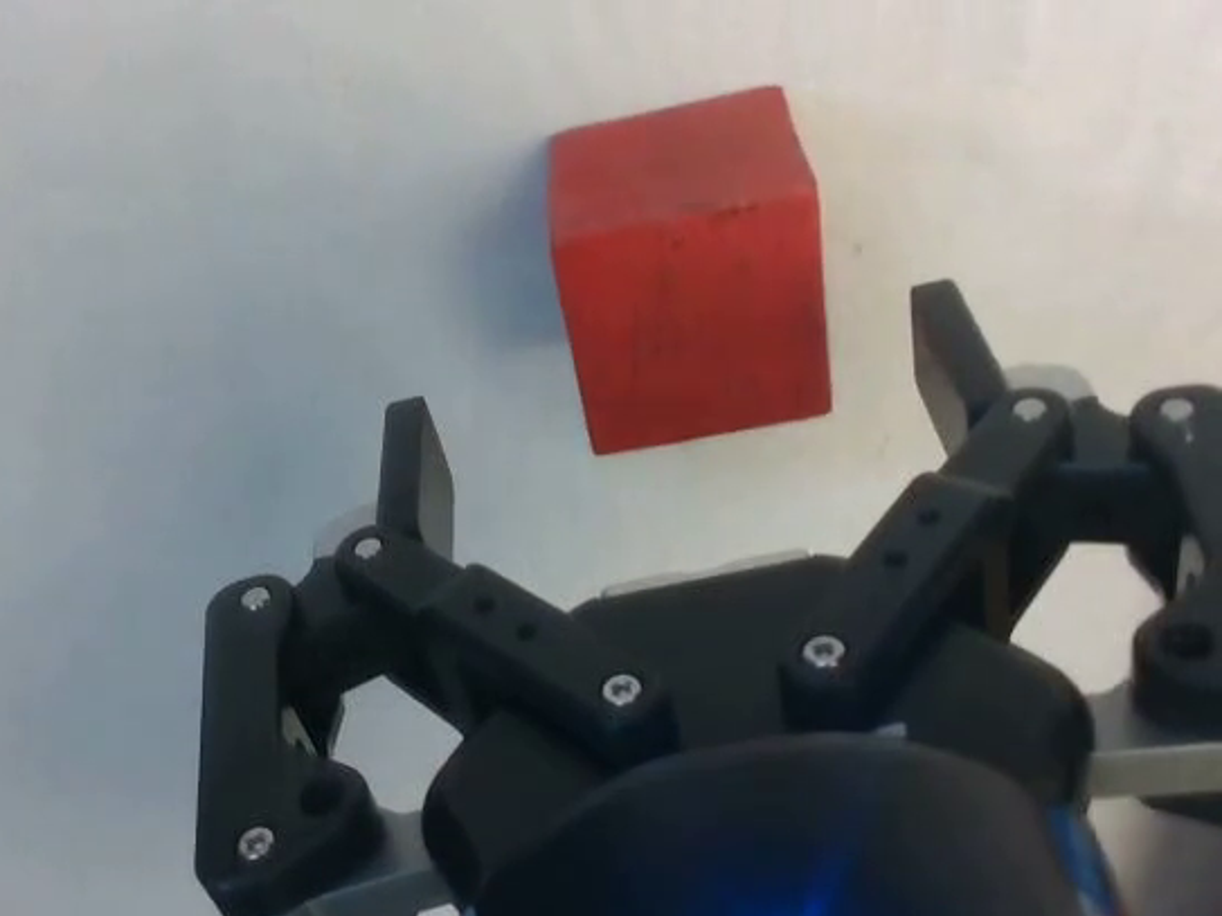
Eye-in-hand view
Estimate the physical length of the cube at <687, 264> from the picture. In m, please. 0.067
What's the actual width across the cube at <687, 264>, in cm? 4.8
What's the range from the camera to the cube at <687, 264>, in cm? 24.8
